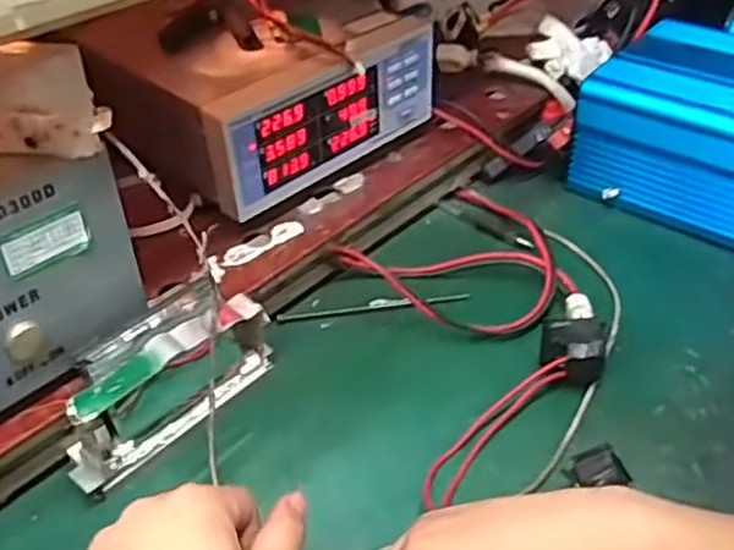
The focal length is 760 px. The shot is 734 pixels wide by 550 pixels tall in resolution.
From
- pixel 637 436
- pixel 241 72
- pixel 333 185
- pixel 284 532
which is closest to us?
pixel 284 532

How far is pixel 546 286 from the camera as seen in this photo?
1.913 feet

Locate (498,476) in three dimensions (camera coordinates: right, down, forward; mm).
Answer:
(82, 126, 475)

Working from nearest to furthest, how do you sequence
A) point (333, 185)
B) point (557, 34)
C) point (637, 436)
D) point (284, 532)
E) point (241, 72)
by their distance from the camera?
point (284, 532)
point (637, 436)
point (241, 72)
point (333, 185)
point (557, 34)

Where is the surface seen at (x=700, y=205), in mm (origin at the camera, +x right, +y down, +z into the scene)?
(275, -57, 627)

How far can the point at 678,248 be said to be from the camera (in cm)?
64.3

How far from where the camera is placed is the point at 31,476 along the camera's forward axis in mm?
468

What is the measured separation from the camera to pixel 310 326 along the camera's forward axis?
0.57 m

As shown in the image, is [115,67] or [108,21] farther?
[108,21]

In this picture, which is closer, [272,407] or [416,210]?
[272,407]

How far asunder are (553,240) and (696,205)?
0.12 meters

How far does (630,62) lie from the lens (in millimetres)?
669

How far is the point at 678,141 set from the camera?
617 millimetres

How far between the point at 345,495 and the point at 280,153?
0.25 metres

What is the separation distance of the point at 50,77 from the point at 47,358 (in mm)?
164

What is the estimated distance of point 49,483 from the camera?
0.47m

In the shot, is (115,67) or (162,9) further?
(162,9)

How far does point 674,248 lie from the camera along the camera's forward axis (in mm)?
645

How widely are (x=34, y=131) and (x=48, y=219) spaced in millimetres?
48

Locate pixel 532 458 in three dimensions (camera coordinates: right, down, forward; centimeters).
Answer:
(10.6, 11.8, 48.6)

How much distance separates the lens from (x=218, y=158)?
1.743 feet

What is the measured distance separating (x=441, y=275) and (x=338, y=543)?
8.82 inches

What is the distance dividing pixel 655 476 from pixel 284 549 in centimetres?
25.0
